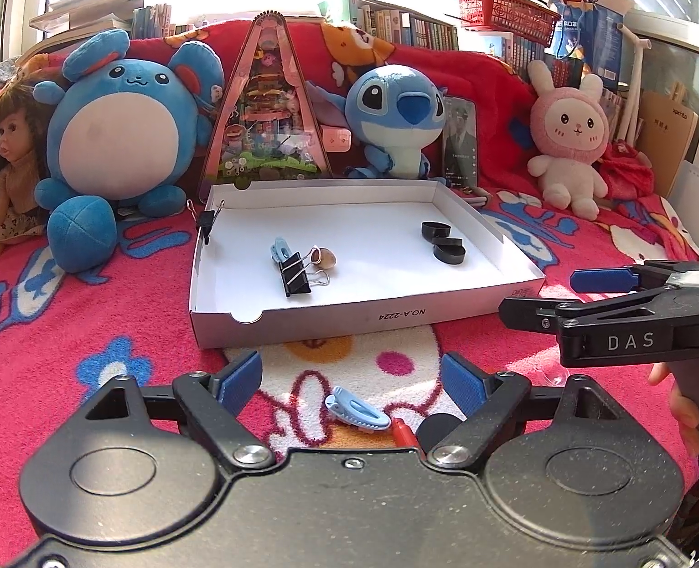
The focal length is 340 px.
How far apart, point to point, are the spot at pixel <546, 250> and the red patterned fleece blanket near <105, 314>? Approximately 49.0 cm
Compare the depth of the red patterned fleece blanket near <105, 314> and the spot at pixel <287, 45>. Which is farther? The spot at pixel <287, 45>
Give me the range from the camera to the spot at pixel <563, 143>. Approximately 49.2 cm
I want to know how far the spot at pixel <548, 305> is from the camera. Approximately 15.6 cm
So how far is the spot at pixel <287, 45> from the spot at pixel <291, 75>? Approximately 3.8 cm
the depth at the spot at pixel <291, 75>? Approximately 33.6 cm
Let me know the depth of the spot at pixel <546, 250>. Approximately 39.1 cm
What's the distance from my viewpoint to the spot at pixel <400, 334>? Approximately 25.4 cm
